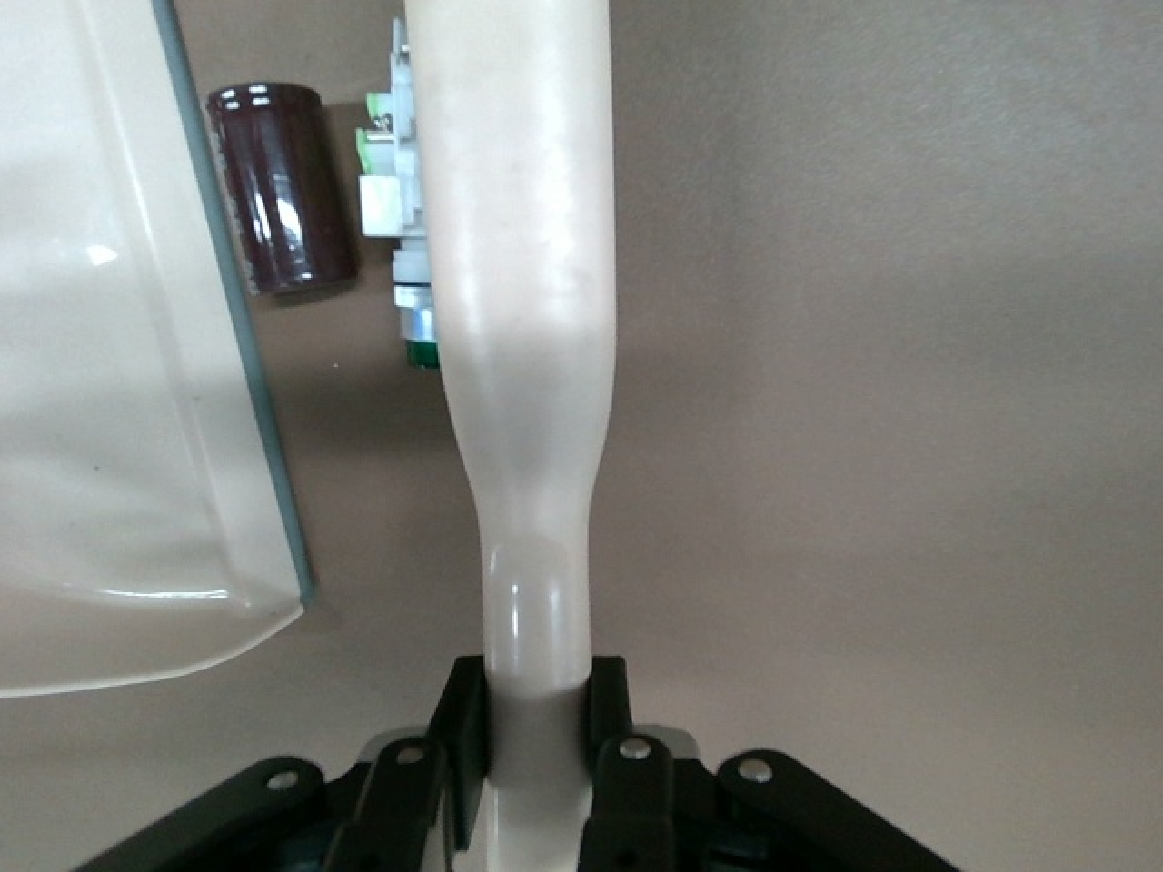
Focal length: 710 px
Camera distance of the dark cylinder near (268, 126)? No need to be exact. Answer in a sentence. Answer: I'd say 7 inches.
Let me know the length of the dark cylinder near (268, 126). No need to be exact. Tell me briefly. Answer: 2 inches or so.
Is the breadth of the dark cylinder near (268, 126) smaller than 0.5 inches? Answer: No.
